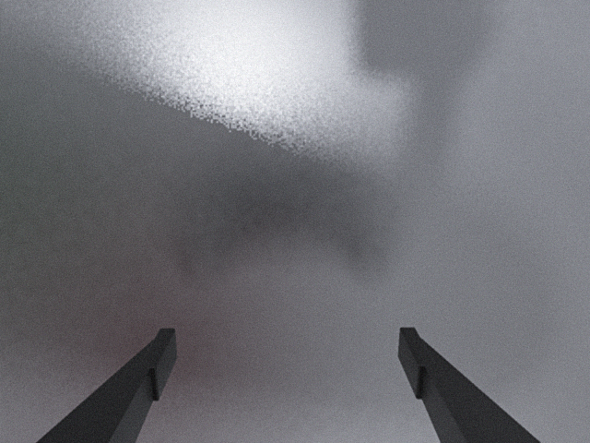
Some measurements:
Input: Looking at this photo, is the surface at (211, 317) or the surface at (407, 16) farther from where the picture was taken?
Output: the surface at (211, 317)
Input: Find the distance between the surface at (0, 316) and the surface at (211, 317). Measure in cm. Roughly is fine.
Output: 10 cm
Input: does the surface at (0, 316) exceed 11 cm in distance from the camera
Output: yep
Input: Give the depth of the surface at (359, 82) relative to the camera. Measure in cm. Roughly is fine.
Output: 19 cm
Input: Looking at this photo, is the surface at (246, 339) or the surface at (371, 2) farther from where the picture was taken?
Output: the surface at (246, 339)
Input: Could you check if the surface at (50, 57) is closer to the camera than 35 cm?
Output: yep
Input: Distance, the surface at (50, 57) to the surface at (407, 16)? Measure in cm. Roughly is fine.
Output: 15 cm
